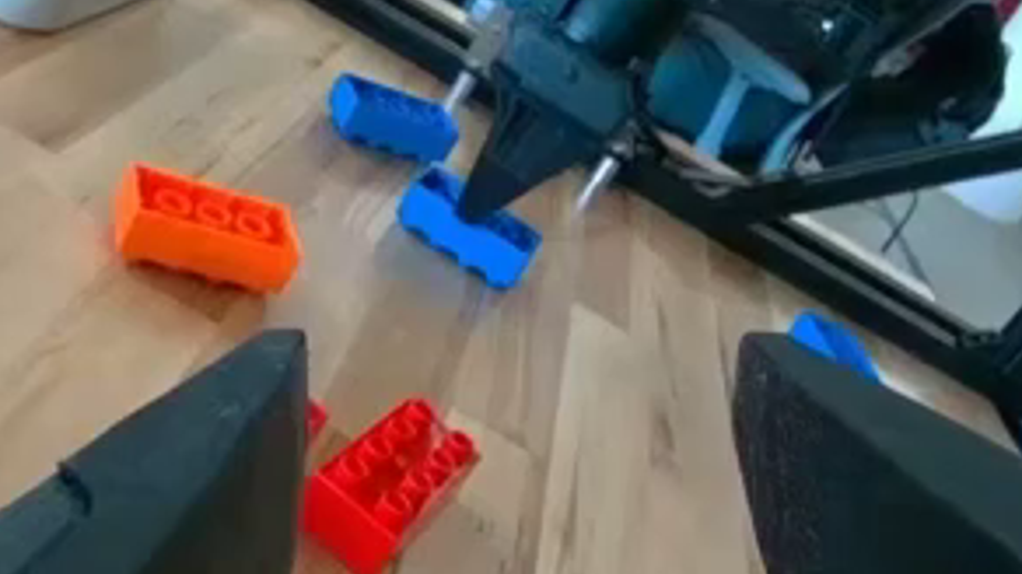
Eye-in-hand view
1. Pulled directly away from the camera, would the blue block at (495, 246) lead the way ahead of the red block at (386, 481)?
yes
2. Which arrow key, right or left, moves a cursor on this image from the red block at (386, 481) toward the orange block at (208, 232)?
left
3. To bring the red block at (386, 481) horizontally closer to the orange block at (208, 232), is moving it leftward in the image the wrong way?
no
4. Considering only the blue block at (495, 246) and the red block at (386, 481), is the red block at (386, 481) in the foreground or the background?
the foreground
